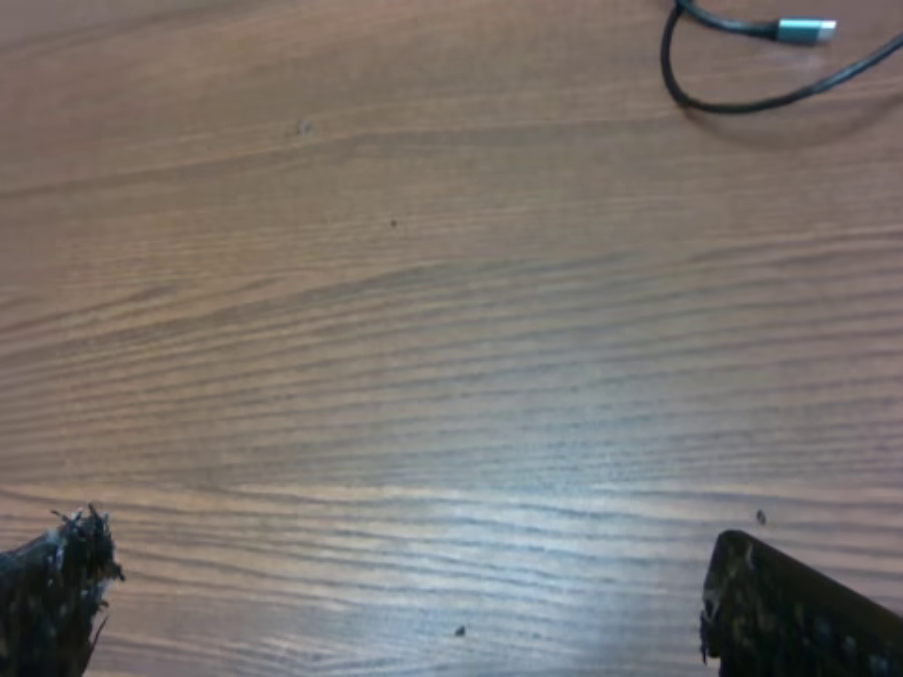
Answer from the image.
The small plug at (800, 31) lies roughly 39.6 centimetres from the fingertips.
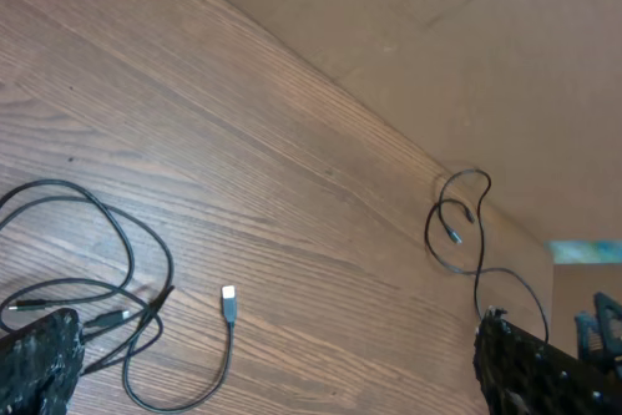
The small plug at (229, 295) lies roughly 40.9 centimetres from the fingertips.
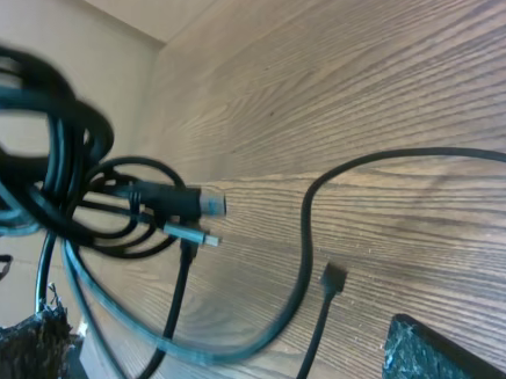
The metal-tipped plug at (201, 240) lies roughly 8.0 centimetres from the fingertips.
